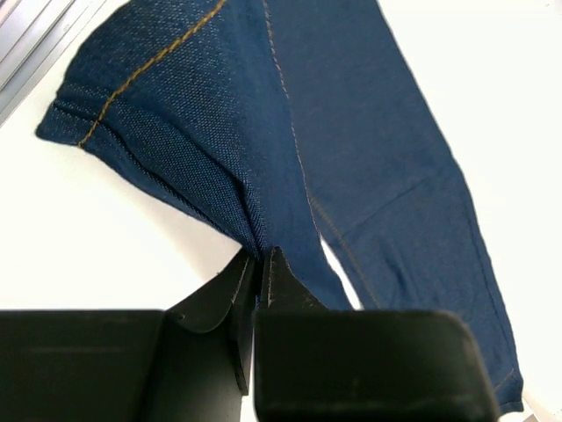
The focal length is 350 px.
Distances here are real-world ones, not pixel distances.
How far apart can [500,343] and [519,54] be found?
0.486m

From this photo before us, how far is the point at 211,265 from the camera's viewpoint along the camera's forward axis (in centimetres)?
37.2

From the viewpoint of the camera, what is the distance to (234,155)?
0.417 ft

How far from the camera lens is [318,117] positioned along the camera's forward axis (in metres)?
0.329

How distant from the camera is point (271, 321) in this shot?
0.033 metres

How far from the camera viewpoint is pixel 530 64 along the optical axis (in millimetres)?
362

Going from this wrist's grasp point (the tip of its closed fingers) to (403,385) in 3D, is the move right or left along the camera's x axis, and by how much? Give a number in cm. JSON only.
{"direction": "right", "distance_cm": 1.7}

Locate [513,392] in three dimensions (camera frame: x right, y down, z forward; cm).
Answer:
(48.0, 35.8, 68.5)

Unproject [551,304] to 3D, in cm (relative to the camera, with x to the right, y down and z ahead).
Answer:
(47.8, 15.5, 58.7)

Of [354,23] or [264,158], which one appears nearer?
[264,158]

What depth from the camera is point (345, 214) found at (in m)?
0.383

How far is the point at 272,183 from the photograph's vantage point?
5.82 inches

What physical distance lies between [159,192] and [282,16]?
21.8 cm

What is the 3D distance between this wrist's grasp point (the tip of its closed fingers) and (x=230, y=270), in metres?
0.038

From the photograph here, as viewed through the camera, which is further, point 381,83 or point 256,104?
point 381,83

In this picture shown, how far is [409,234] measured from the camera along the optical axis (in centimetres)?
42.5

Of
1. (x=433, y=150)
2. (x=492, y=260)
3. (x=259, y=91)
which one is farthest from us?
(x=492, y=260)

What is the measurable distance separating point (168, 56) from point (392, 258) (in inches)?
15.24

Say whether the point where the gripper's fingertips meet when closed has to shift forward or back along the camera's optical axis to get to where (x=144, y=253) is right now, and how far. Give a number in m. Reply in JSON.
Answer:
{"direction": "forward", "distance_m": 0.196}

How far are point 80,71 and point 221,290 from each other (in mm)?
88

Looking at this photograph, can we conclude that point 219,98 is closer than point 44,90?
Yes

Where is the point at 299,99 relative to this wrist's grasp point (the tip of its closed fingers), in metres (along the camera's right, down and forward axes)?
(0.028, -0.122, 0.168)

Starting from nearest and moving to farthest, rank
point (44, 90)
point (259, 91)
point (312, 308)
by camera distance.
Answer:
point (312, 308)
point (259, 91)
point (44, 90)

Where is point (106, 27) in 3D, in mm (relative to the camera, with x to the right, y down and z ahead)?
(-53, -59, 108)

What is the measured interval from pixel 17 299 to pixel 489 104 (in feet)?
1.729

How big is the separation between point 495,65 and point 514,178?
0.152 m

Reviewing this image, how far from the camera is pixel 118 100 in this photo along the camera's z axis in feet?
0.392
